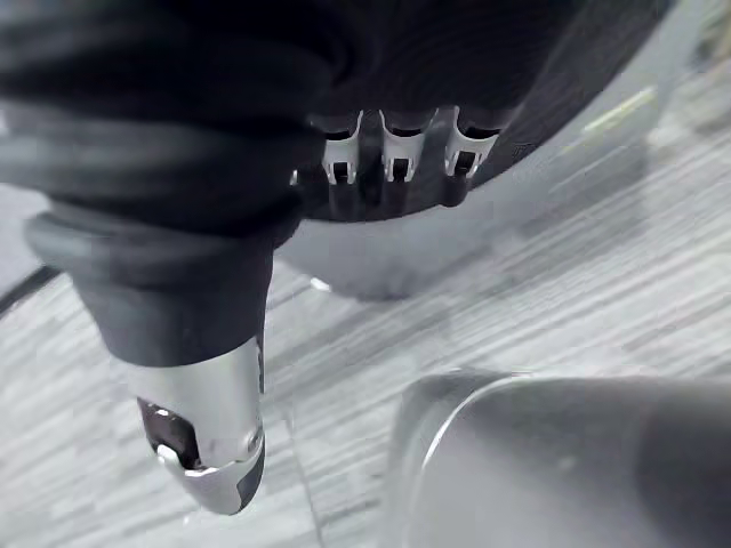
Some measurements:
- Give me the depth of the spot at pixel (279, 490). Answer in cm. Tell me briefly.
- Estimated at 62.7 centimetres.
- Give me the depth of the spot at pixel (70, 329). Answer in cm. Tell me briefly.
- Estimated at 100.1 centimetres.
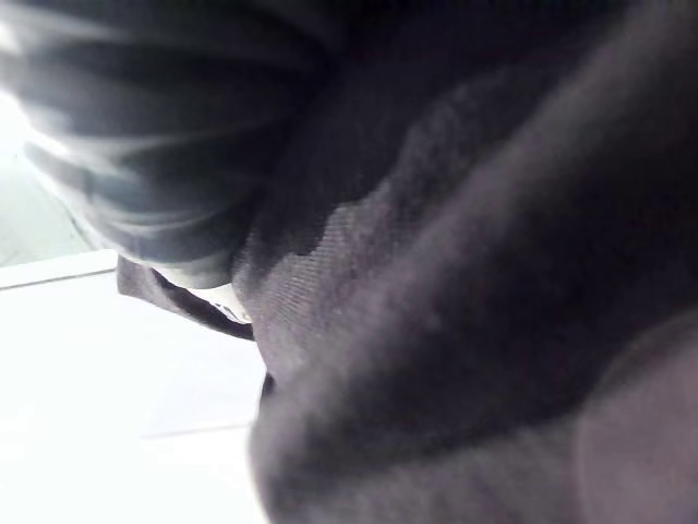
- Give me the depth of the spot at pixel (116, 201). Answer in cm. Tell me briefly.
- Estimated at 6.5 centimetres.
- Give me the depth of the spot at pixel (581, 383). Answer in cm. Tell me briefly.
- Estimated at 6.9 centimetres.
